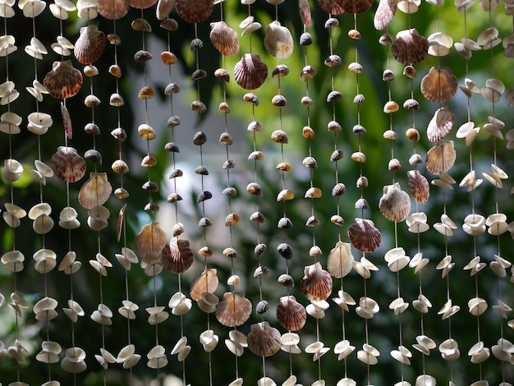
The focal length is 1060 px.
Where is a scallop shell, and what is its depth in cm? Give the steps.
Position in the image: (316, 282)
Endpoints: (313, 264), (318, 300)
Apparent size = sqrt((318 - 313)**2 + (300 - 264)**2) = 36 px
Actual size ~ 3.6 cm
Depth = focal length * actual size / apparent size = 1060 * 3.6 / 36 = 106.0 cm
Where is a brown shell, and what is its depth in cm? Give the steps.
Position in the image: (63, 80)
Endpoints: (52, 96), (71, 61)
Apparent size = sqrt((71 - 52)**2 + (96 - 61)**2) = 40 px
Actual size ~ 3.8 cm
Depth = focal length * actual size / apparent size = 1060 * 3.8 / 40 = 100.7 cm
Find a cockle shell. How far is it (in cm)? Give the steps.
Position in the image: (177, 255)
Endpoints: (175, 273), (180, 239)
Apparent size = sqrt((180 - 175)**2 + (273 - 239)**2) = 34 px
Actual size ~ 3.3 cm
Depth = focal length * actual size / apparent size = 1060 * 3.3 / 34 = 102.9 cm
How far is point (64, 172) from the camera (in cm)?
102.1
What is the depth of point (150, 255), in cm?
104.0
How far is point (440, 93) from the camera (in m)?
1.040
